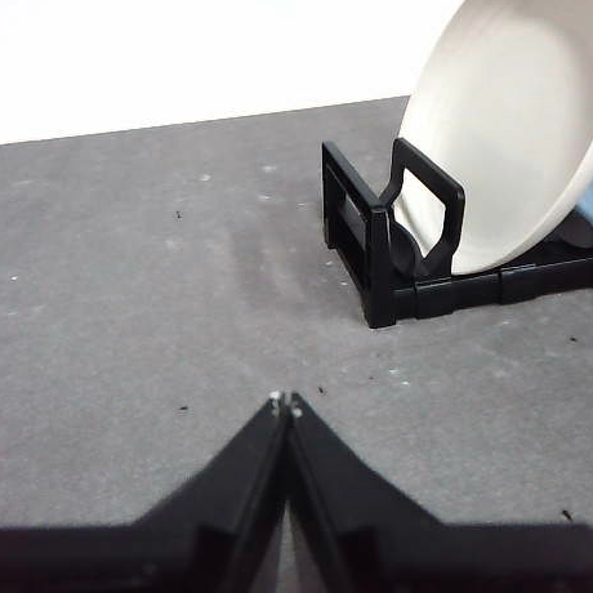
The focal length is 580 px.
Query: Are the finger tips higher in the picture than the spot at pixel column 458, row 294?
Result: no
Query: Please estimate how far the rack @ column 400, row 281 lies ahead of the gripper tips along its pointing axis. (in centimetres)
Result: 22.4
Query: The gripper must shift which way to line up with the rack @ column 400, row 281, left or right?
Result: right
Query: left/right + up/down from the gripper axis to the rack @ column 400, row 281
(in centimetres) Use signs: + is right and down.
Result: (7.0, 4.6)
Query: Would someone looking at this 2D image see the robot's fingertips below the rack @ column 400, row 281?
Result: yes
